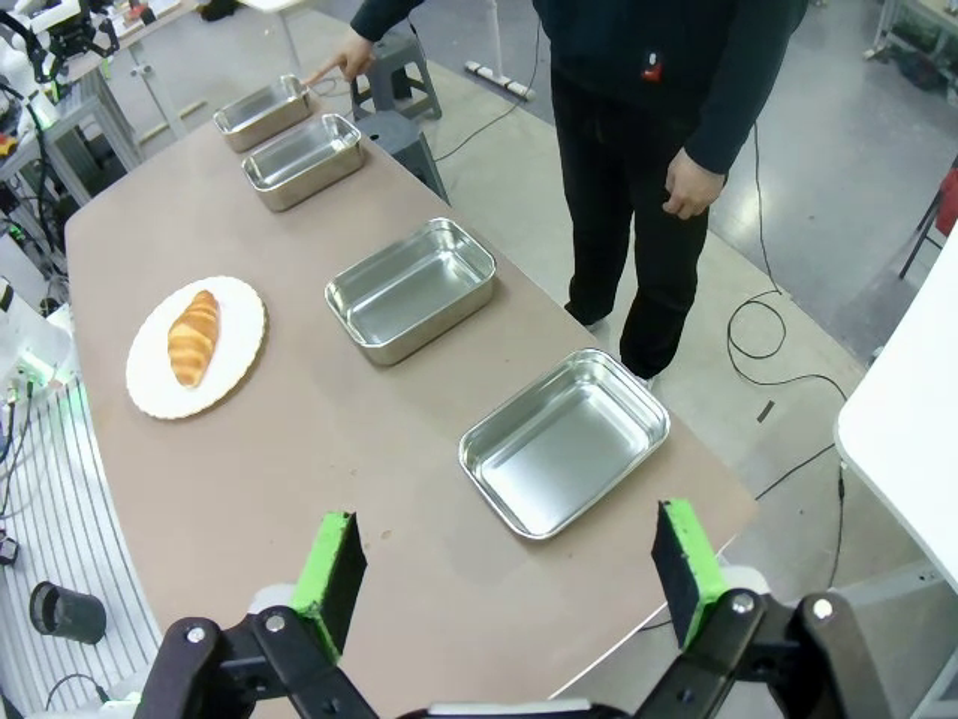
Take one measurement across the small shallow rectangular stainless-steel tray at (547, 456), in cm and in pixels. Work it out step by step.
Physical span ≈ 13.1 cm
Edge pixels: (526, 390), (605, 493)
Span in the image = √((605 − 526)² + (493 − 390)²) = 130 px
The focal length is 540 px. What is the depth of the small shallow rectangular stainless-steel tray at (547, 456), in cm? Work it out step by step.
Depth = focal length × physical span ÷ span in the image = 540 × 13.1 ÷ 130 = 54.4 cm
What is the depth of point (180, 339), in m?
0.62
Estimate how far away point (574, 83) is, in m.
0.86
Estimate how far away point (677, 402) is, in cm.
151.6
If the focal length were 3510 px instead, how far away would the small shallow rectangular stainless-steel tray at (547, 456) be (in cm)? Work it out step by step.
Depth = focal length × physical span ÷ span in the image = 3510 × 13.1 ÷ 130 = 353.7 cm
